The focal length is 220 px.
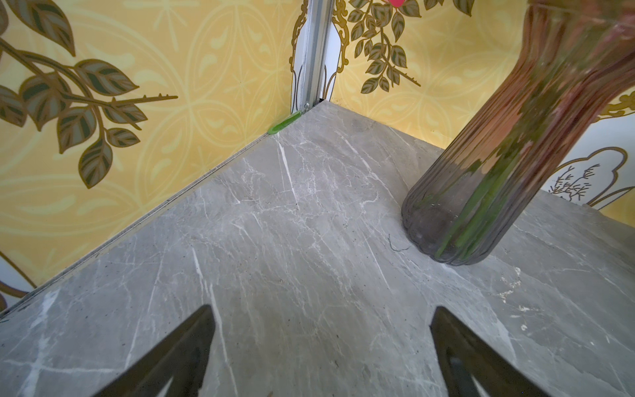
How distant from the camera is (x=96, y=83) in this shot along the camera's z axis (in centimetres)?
18.4

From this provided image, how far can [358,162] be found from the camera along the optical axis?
1.175 ft

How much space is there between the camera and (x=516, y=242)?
294 mm

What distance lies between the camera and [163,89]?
235mm

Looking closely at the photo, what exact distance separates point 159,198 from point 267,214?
149 millimetres

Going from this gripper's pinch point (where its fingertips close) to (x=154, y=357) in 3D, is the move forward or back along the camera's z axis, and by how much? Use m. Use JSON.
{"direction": "back", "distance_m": 0.026}

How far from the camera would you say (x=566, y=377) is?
0.619 ft

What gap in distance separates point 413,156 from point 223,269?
348 mm

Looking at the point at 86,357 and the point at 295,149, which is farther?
the point at 295,149

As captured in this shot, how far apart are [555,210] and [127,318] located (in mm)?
568

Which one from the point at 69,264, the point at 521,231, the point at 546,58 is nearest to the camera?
the point at 546,58

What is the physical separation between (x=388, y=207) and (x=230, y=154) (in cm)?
26.6

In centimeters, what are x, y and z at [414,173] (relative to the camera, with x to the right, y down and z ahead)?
(15.6, -2.9, 36.2)

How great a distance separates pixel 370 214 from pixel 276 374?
184 millimetres

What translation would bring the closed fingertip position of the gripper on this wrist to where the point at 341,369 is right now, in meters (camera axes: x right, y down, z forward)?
(0.017, 0.074, 0.072)

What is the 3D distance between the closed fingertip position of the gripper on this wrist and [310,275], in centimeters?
12.1

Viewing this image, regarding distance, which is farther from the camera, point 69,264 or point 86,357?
point 69,264

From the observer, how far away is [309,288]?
205 mm

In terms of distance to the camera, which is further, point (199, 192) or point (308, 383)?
point (199, 192)

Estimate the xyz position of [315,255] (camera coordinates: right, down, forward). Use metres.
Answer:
(-0.004, 0.061, 0.229)

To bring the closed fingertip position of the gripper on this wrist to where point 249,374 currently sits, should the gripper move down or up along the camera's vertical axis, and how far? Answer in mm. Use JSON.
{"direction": "down", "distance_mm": 70}

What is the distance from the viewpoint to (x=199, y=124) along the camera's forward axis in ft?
0.968

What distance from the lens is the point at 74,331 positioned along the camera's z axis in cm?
15.6

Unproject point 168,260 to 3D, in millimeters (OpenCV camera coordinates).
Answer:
(-137, 57, 200)

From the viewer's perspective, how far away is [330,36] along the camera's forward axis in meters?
0.453

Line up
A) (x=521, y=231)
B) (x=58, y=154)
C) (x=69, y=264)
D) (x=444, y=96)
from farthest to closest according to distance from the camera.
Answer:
1. (x=444, y=96)
2. (x=521, y=231)
3. (x=69, y=264)
4. (x=58, y=154)

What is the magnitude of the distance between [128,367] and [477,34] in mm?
556
